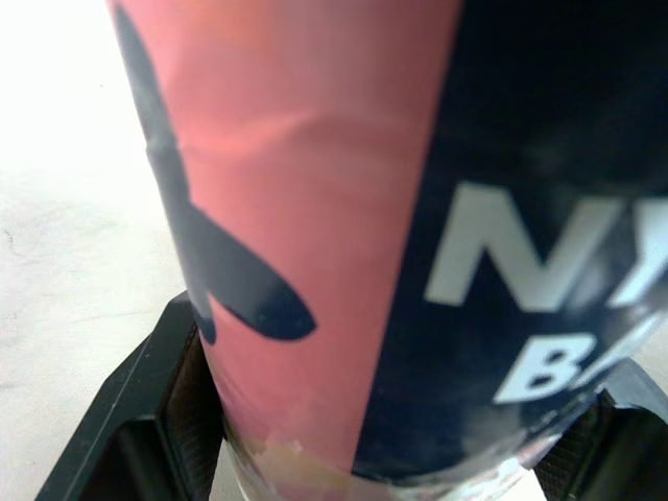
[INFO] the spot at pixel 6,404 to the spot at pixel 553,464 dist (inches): 4.8
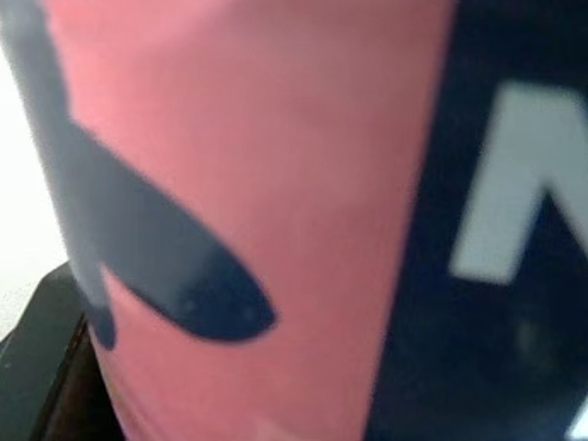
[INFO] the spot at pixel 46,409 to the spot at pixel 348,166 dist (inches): 1.5
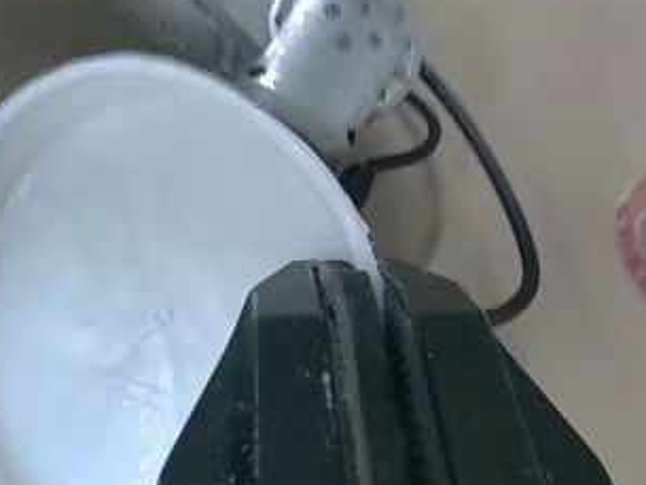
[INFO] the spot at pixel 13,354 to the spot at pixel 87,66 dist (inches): 1.9
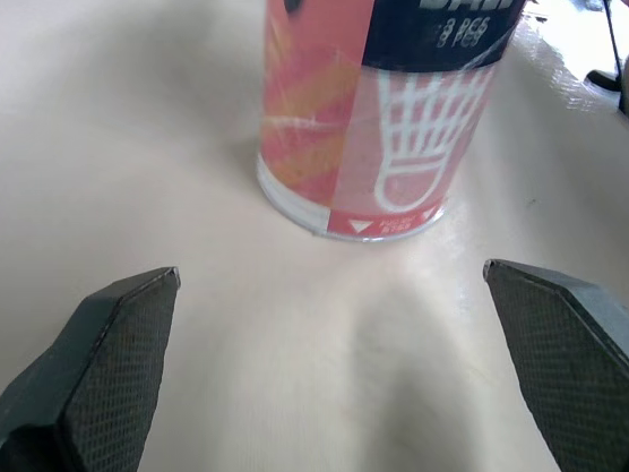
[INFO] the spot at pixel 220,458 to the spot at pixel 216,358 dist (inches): 0.9
